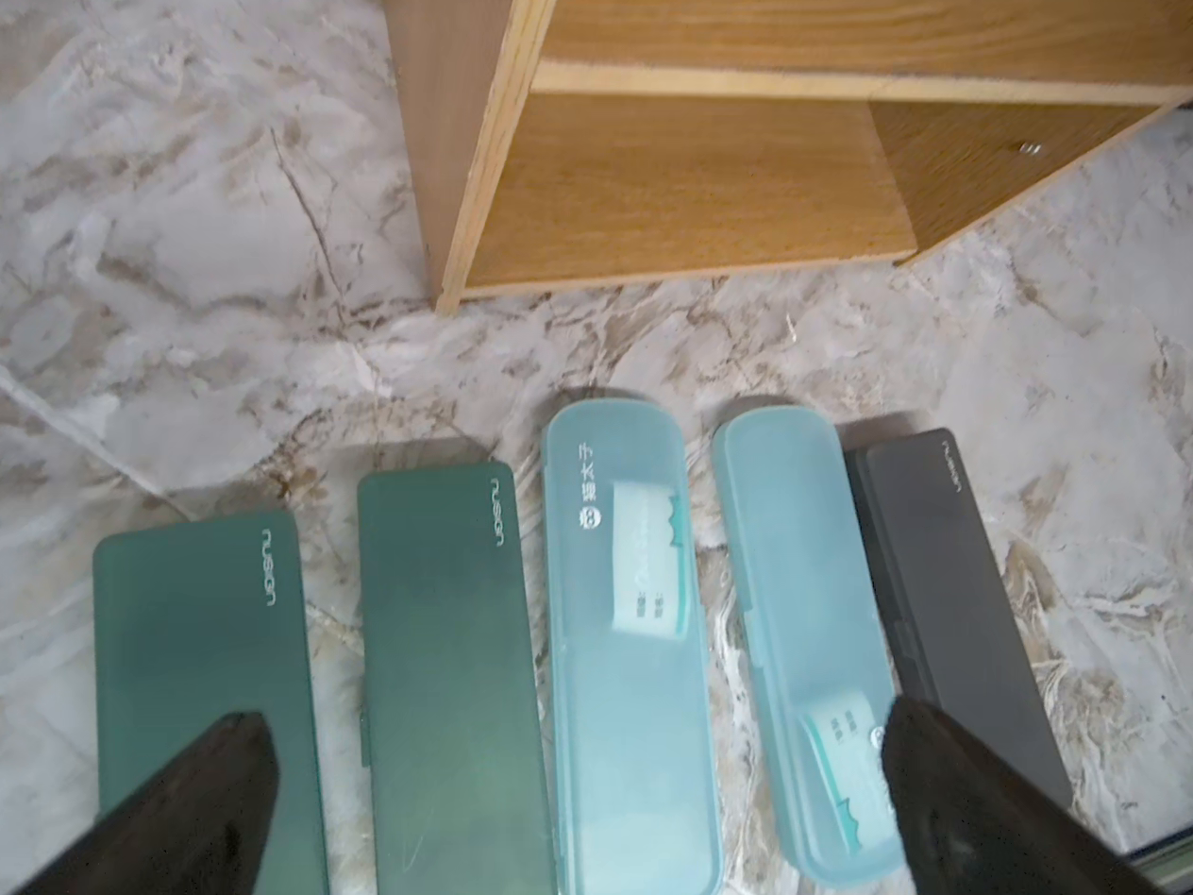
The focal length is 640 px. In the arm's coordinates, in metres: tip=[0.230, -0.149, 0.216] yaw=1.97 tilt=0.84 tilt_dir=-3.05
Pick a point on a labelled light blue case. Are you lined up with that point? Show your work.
Labelled light blue case: pixel (820, 666)
Spot straight below the gripper: (435, 654)
Gap right in the image ≈ 0.191 m
Gap up in the image ≈ -0.010 m
Image right, in the arm's axes = (cos(yaw), sin(yaw)) = (cos(1.97), sin(1.97)) = (-0.389, 0.921)
Image up, in the arm's axes = (-sin(yaw), cos(yaw)) = (-0.921, -0.389)
Move = gap right · image right + gap up · image up = 0.191 · (-0.389, 0.921) + (-0.010) · (-0.921, -0.389) = (-0.065, 0.180) m
Target = tip + move = (0.230, -0.149) + (-0.065, 0.180) = (0.165, 0.031) m
Length of the move = √((-0.065)² + 0.180²) = 0.191 m
Lined up (within 0.02 m)? 0.191 ≥ 0.02, so no
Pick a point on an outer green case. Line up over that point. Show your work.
Outer green case: pixel (449, 653)
Spot straight below the gripper: (435, 654)
Gap right in the image ≈ 0.005 m
Gap up in the image ≈ 0.000 m
Image right, in the arm's axes = (cos(yaw), sin(yaw)) = (cos(1.97), sin(1.97)) = (-0.389, 0.921)
Image up, in the arm's axes = (-sin(yaw), cos(yaw)) = (-0.921, -0.389)
Move = gap right · image right + gap up · image up = 0.005 · (-0.389, 0.921) + 0.000 · (-0.921, -0.389) = (-0.002, 0.005) m
Target = tip + move = (0.230, -0.149) + (-0.002, 0.005) = (0.228, -0.144) m
Length of the move = √((-0.002)² + 0.005²) = 0.005 m
Lined up to begin with (within 0.02 m)? 0.005 < 0.02, so yes
